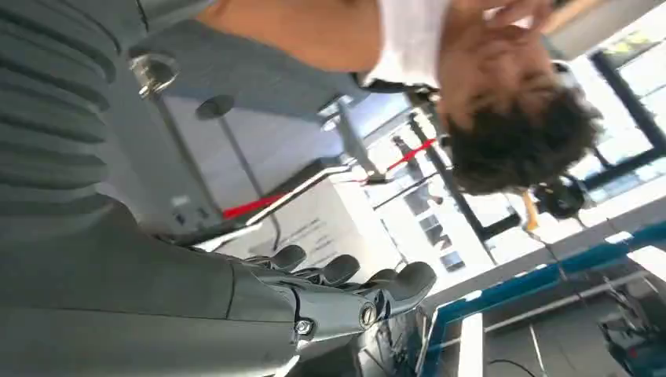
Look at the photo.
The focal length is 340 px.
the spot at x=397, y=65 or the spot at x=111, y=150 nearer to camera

spot at x=397, y=65

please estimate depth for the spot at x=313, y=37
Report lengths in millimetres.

512

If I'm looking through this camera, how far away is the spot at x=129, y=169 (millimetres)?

1104

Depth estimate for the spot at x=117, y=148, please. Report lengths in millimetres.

1121

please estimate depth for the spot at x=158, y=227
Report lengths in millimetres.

1083

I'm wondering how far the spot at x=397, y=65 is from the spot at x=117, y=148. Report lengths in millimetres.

1001

